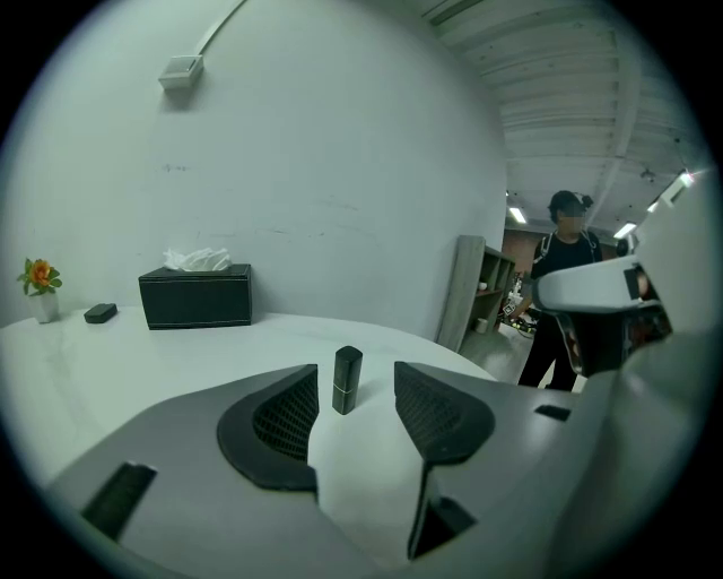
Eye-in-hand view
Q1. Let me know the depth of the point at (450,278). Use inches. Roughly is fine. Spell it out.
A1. Thirty-two inches.

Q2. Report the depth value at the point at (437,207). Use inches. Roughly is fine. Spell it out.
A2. Twenty-six inches.

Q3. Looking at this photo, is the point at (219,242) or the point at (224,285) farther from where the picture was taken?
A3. The point at (219,242).

